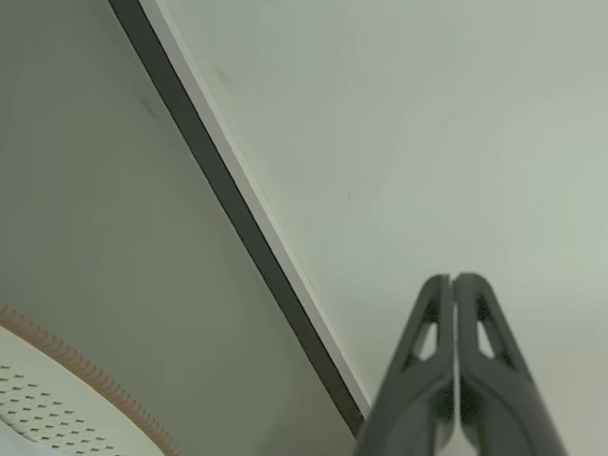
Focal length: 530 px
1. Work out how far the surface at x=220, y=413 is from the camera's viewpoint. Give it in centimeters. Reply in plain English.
About 74.7 cm.
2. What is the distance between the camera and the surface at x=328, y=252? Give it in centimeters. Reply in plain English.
Close to 81.9 cm.
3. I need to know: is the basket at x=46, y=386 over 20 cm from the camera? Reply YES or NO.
YES
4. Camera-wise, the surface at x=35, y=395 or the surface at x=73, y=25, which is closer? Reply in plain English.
The surface at x=35, y=395 is closer.
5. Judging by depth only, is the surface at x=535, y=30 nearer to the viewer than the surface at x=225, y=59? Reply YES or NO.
YES
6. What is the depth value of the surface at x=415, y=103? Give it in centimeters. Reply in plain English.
65.9 cm.
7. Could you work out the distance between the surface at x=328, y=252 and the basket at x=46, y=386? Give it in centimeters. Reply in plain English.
Around 44.7 cm.
